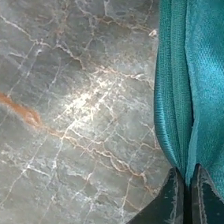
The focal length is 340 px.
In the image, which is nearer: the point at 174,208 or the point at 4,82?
the point at 174,208

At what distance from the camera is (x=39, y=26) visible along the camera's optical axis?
0.16 m

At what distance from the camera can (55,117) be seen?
15.7cm

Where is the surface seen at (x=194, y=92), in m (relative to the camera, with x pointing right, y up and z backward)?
(0.036, 0.009, -0.147)

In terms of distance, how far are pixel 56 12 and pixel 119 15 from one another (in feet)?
0.09

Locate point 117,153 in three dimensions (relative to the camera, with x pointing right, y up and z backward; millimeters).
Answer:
(3, -18, -154)

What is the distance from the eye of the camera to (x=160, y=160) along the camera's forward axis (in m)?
0.15

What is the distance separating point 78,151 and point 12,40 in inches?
2.14

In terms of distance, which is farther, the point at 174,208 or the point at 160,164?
the point at 160,164

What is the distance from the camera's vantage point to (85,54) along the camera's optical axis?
0.517 feet

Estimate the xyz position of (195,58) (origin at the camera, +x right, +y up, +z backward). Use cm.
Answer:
(3.7, 2.4, -14.9)

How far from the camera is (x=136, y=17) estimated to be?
0.513 feet

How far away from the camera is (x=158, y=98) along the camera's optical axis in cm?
15.1

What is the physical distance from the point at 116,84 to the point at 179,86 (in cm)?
2.8

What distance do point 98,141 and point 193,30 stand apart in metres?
0.07

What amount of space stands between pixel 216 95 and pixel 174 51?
2.7 cm

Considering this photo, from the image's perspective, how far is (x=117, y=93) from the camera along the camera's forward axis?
0.15 meters

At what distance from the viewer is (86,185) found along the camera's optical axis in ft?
0.51

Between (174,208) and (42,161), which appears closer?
(174,208)

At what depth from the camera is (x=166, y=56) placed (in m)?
0.15

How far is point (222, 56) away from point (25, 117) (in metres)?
0.09
